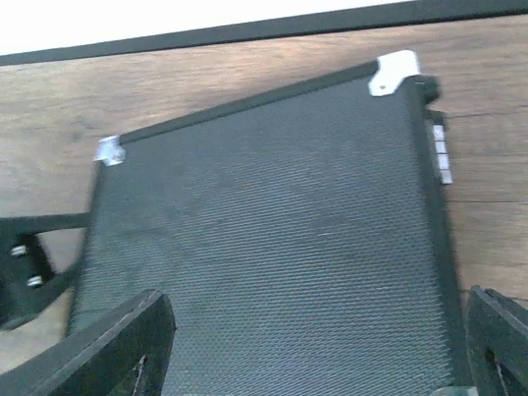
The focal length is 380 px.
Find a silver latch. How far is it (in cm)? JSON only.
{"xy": [399, 65], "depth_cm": 18.2}
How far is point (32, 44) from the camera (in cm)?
47.7
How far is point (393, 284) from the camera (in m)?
0.147
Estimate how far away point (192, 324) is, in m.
0.184
